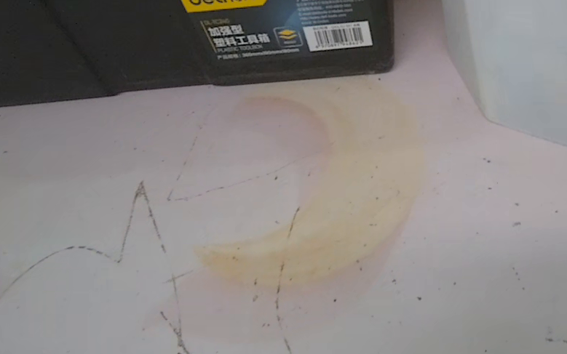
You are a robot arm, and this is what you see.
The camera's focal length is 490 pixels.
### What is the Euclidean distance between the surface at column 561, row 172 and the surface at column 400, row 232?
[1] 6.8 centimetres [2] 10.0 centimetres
[2]

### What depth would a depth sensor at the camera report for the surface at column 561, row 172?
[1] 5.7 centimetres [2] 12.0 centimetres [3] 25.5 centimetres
[3]

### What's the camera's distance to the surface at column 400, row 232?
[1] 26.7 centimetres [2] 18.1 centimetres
[1]

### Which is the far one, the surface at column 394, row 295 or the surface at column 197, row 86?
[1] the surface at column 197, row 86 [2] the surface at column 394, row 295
[1]

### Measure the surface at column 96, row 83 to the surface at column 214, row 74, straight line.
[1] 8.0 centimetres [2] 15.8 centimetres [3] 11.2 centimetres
[1]

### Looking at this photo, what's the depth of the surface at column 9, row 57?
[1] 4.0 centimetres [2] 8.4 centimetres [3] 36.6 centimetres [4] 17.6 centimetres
[3]

